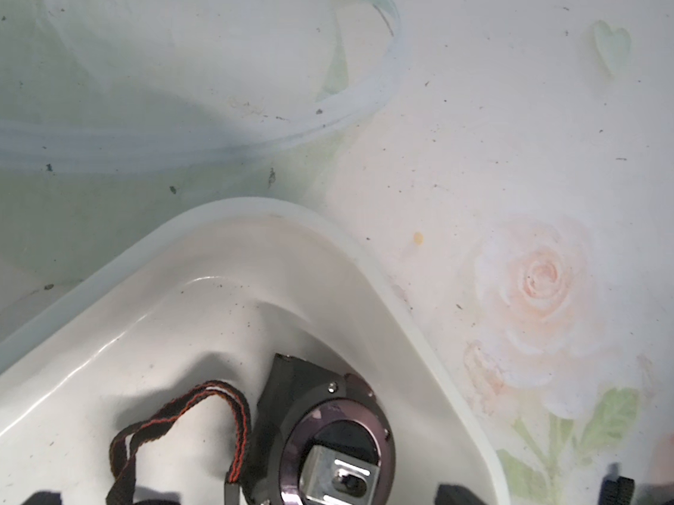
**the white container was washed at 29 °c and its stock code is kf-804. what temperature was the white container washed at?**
it was washed at 29 °c.

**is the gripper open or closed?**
it looks open

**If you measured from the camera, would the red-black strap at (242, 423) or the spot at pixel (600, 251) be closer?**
red-black strap at (242, 423)

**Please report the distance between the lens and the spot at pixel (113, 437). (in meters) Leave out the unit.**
0.143

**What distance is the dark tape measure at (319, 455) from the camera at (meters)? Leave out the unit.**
0.150

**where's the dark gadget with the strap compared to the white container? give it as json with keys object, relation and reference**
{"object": "dark gadget with strap", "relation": "in", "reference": "white container"}

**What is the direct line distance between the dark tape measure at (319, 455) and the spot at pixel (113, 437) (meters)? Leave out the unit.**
0.082

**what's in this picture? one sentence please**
a white plastic container holding a dark, rounded gadget with a black and red strap, sitting on a pale surface with a rose print.

